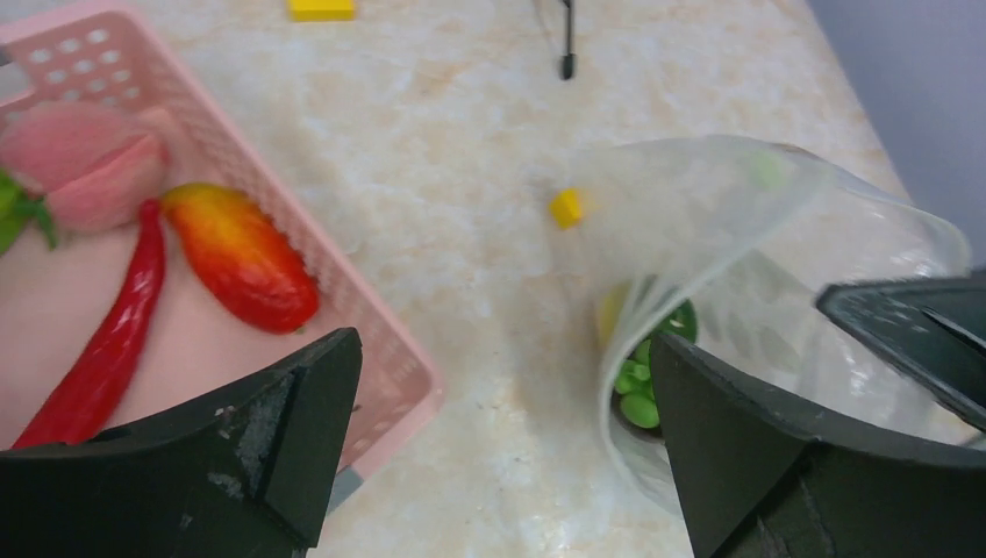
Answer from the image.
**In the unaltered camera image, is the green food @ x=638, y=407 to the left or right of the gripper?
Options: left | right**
right

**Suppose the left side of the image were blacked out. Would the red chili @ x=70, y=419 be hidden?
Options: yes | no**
yes

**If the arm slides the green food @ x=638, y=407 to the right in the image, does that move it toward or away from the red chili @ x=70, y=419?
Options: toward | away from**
away from

